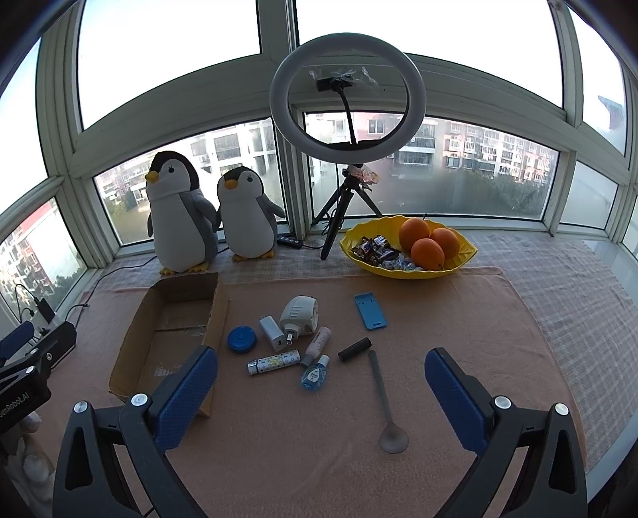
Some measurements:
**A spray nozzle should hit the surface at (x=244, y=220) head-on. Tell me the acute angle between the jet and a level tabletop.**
10°

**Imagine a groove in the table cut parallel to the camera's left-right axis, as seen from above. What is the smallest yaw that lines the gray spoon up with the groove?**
80°

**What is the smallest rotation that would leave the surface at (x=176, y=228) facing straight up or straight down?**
79°

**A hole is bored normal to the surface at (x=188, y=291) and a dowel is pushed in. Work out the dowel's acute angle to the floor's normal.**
81°

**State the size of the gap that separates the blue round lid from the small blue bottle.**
10 centimeters

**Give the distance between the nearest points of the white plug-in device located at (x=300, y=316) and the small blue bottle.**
4 centimeters

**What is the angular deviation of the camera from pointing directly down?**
54°

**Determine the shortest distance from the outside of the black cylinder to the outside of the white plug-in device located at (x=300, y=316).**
5 centimeters

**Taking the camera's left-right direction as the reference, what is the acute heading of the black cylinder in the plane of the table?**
28°

